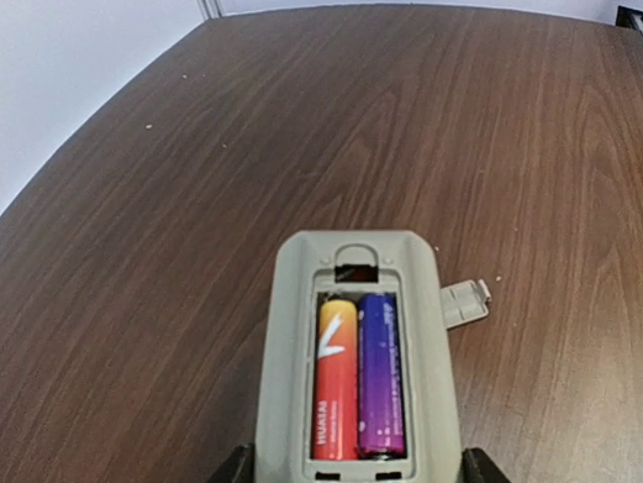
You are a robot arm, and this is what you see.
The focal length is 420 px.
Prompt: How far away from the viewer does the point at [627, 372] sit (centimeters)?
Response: 16.6

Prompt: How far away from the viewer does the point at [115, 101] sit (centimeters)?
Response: 52.6

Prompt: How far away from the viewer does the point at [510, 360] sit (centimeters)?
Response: 19.0

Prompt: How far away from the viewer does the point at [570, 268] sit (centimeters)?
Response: 21.3

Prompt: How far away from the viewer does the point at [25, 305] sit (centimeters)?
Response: 30.3

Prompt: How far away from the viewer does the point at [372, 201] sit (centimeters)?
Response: 28.2

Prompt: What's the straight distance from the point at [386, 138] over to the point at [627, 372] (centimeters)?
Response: 24.1

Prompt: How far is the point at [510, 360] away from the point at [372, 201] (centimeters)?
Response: 14.1

